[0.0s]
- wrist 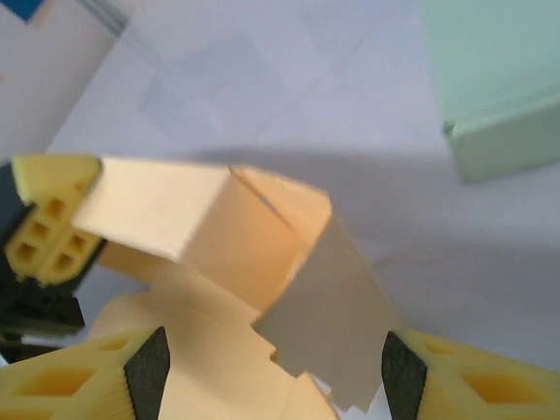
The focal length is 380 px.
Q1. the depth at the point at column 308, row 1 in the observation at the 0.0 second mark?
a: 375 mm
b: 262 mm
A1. a

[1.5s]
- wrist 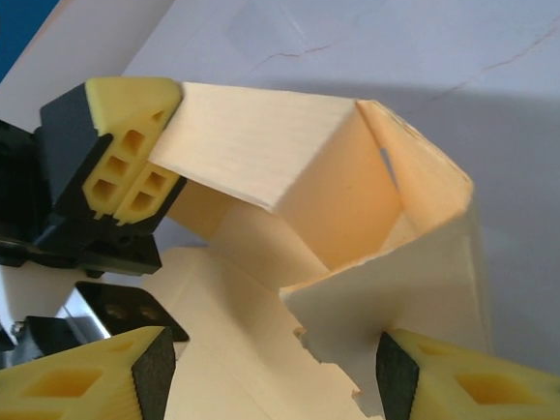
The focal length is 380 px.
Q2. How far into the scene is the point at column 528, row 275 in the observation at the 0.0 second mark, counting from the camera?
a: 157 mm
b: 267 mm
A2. a

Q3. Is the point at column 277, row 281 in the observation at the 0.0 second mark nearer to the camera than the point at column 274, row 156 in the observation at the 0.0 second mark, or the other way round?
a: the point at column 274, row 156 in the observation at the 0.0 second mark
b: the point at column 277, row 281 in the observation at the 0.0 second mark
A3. b

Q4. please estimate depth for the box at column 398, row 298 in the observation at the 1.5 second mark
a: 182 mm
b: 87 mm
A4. b

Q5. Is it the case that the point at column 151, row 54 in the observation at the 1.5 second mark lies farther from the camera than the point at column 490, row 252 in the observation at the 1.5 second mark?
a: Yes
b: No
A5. a

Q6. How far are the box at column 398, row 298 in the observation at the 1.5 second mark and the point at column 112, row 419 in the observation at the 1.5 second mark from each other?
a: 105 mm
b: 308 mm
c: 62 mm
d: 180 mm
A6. c

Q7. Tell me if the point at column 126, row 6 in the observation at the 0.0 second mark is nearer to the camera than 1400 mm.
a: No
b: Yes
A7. b

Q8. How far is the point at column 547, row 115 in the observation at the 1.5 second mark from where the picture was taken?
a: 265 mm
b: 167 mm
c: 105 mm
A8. b

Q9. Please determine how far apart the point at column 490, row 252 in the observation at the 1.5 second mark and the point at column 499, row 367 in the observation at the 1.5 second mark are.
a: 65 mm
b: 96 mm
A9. b

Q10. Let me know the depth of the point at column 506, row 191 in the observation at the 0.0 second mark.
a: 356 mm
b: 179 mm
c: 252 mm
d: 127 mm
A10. b

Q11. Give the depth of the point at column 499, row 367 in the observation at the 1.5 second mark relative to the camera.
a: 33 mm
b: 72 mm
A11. b

